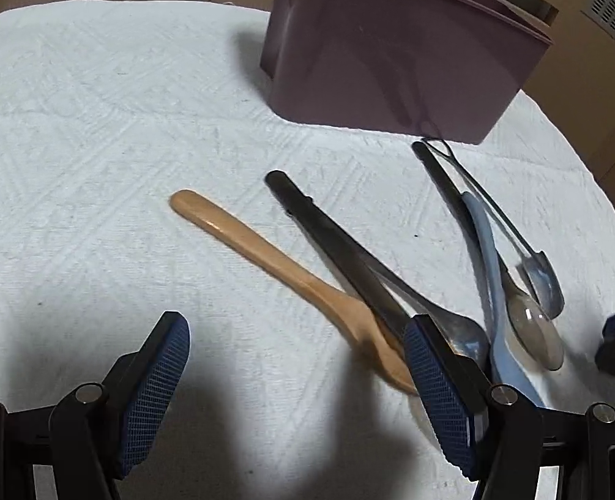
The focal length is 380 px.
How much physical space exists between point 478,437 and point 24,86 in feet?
0.907

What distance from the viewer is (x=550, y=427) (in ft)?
0.220

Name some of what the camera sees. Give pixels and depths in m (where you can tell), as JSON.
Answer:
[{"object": "purple utensil holder", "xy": [401, 48], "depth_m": 0.184}, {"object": "clear spoon", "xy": [532, 330]}, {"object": "dark-handled metal spoon", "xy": [355, 264], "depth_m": 0.166}, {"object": "white cloth", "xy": [79, 171], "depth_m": 0.153}, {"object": "wooden spoon", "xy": [287, 275], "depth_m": 0.152}]

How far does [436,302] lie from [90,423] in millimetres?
152

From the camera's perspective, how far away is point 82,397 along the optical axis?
0.226ft

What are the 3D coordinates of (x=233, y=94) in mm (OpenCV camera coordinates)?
(-46, -96, 217)

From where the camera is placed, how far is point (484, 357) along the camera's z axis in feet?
0.515

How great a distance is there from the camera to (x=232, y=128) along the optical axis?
0.198m

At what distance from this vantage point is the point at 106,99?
184 mm

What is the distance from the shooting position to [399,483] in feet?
0.392

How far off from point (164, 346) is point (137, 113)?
14.7cm

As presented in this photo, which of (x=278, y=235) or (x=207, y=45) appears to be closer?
(x=278, y=235)

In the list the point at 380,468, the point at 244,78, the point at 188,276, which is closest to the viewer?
the point at 380,468

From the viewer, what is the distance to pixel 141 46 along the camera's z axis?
223mm

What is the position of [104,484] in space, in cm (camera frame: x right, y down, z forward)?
(-3.4, 4.2, 4.9)

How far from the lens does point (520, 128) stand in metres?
0.322

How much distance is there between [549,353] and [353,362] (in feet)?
0.360

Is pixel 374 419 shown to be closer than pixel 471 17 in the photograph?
Yes
